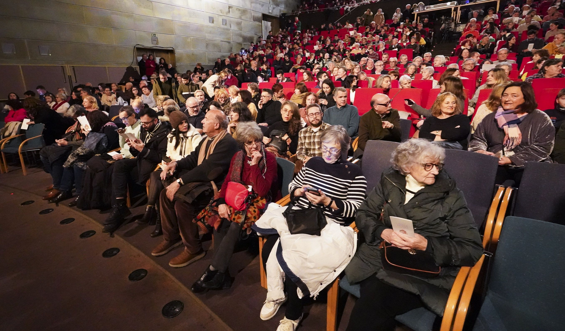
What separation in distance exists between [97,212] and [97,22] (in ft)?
29.1

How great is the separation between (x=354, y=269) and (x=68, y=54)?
1077cm

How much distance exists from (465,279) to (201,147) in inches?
84.3

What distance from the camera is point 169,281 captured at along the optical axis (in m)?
2.12

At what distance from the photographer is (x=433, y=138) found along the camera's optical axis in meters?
2.60

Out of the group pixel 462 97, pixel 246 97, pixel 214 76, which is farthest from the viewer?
pixel 214 76

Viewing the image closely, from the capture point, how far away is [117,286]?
210cm

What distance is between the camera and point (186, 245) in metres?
2.35

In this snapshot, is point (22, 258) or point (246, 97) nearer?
point (22, 258)

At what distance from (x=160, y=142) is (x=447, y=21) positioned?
1117 cm

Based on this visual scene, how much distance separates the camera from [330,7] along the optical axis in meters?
15.5

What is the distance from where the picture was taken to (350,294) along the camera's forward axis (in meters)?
1.89

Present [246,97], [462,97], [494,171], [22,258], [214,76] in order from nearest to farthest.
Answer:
[494,171] < [22,258] < [462,97] < [246,97] < [214,76]

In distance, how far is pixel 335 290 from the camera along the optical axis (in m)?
1.52

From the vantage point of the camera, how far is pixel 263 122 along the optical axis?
3.90 m

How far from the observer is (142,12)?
34.4ft

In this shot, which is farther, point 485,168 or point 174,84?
point 174,84

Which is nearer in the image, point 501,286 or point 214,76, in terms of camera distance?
point 501,286

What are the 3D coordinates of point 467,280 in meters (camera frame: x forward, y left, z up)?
(1.24, -0.81, -0.50)

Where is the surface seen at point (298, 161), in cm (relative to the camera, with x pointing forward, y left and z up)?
(286, -16, 5)

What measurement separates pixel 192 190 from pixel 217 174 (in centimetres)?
24

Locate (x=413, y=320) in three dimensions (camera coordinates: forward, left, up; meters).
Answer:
(1.25, -0.58, -0.68)

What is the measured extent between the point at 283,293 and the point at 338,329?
378 millimetres
